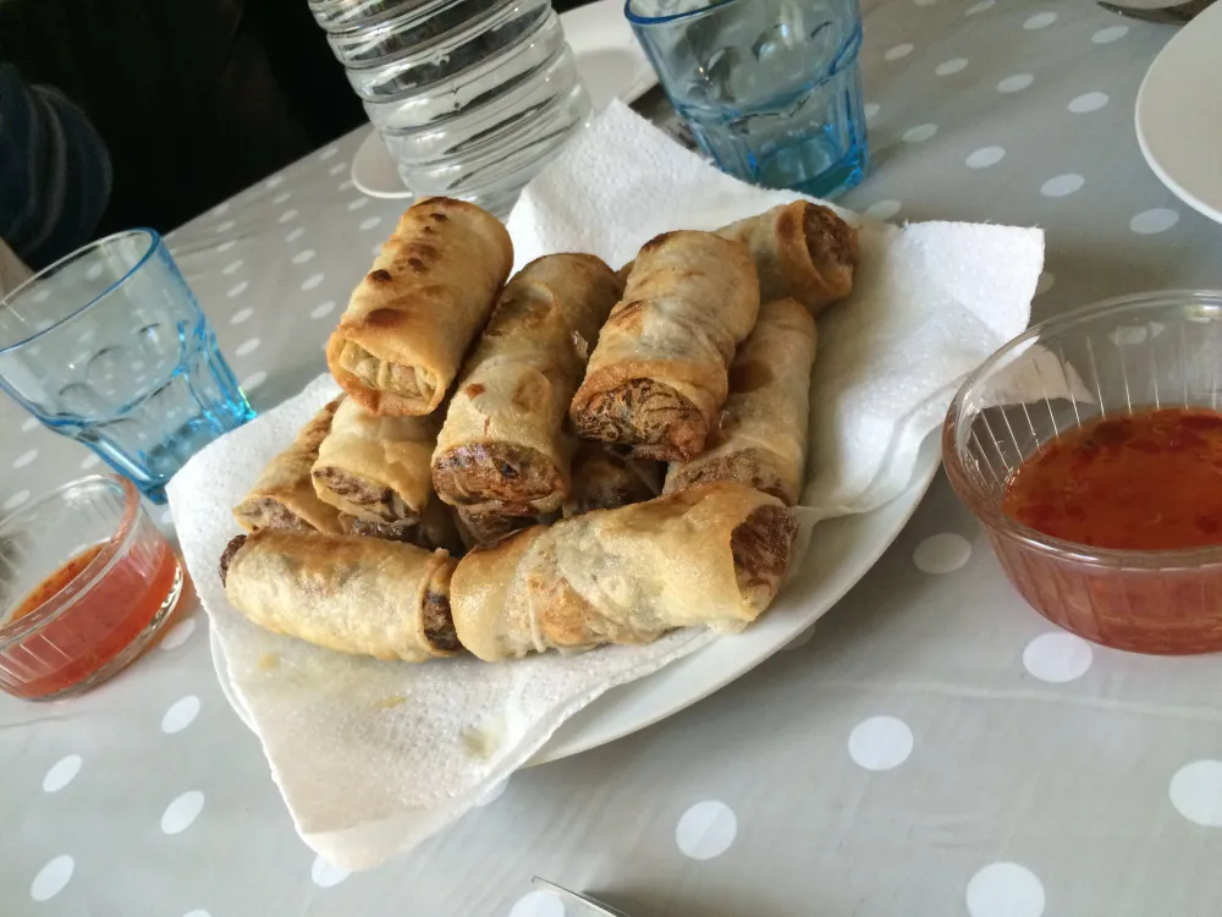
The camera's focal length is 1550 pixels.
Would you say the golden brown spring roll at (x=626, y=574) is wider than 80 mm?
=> nope
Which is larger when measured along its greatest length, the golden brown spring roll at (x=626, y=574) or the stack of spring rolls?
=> the stack of spring rolls
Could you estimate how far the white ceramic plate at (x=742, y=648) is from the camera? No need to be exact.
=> 396 mm
